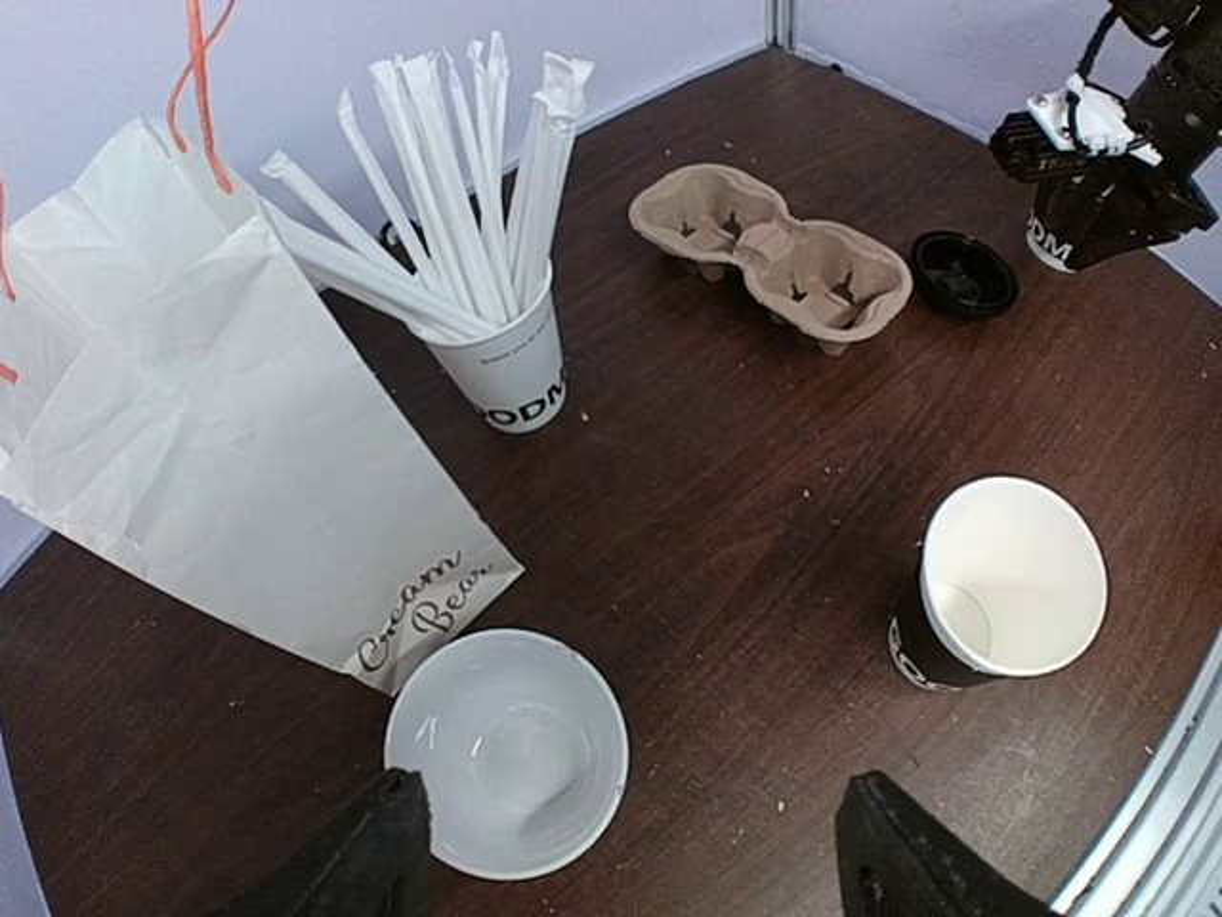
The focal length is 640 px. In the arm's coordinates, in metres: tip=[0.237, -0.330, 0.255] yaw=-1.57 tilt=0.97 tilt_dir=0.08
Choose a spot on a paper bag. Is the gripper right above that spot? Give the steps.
Paper bag: at (197, 428)
Spot straight below the gripper: (688, 819)
Gap right in the picture: about -0.139 m
Gap up in the picture: about 0.096 m
Picture right, in the arm's axes = (cos(yaw), sin(yaw)) = (cos(-1.57), sin(-1.57)) = (0.001, -1.000)
Picture up, in the arm's axes = (-sin(yaw), cos(yaw)) = (1.000, 0.001)
Move = gap right * picture right + gap up * picture up = -0.139 * (0.001, -1.000) + 0.096 * (1.000, 0.001) = (0.096, 0.139) m
Target = tip + move = (0.237, -0.330) + (0.096, 0.139) = (0.333, -0.191) m
Distance to move = sqrt(0.096^2 + 0.139^2) = 0.169 m
Lined up (within 0.02 m)? 0.169 >= 0.02, so no
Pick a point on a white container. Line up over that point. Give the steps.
White container: at (506, 371)
Spot straight below the gripper: (688, 819)
Gap right in the picture: about -0.092 m
Gap up in the picture: about 0.231 m
Picture right, in the arm's axes = (cos(yaw), sin(yaw)) = (cos(-1.57), sin(-1.57)) = (0.001, -1.000)
Picture up, in the arm's axes = (-sin(yaw), cos(yaw)) = (1.000, 0.001)
Move = gap right * picture right + gap up * picture up = -0.092 * (0.001, -1.000) + 0.231 * (1.000, 0.001) = (0.231, 0.092) m
Target = tip + move = (0.237, -0.330) + (0.231, 0.092) = (0.468, -0.238) m
Distance to move = sqrt(0.231^2 + 0.092^2) = 0.249 m
Lined up before the move (within 0.02 m)? 0.249 >= 0.02, so no
